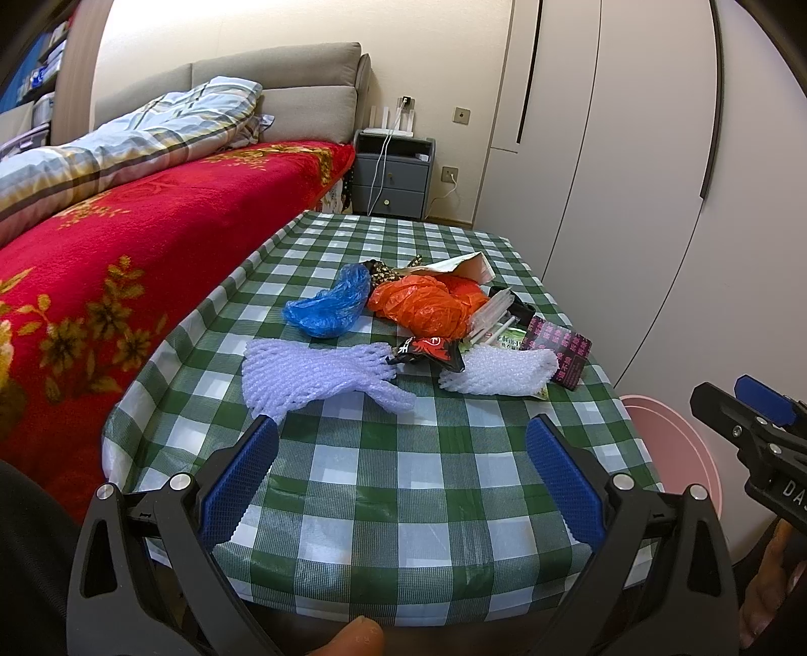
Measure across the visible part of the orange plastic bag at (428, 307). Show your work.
Physical span ≈ 10.4 cm
Endpoints: (373, 292), (467, 318)
Span in pixels = sqrt((467 - 373)^2 + (318 - 292)^2) = 98 px
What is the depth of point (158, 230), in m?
0.228
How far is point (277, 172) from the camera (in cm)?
53.4
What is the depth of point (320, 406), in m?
0.240
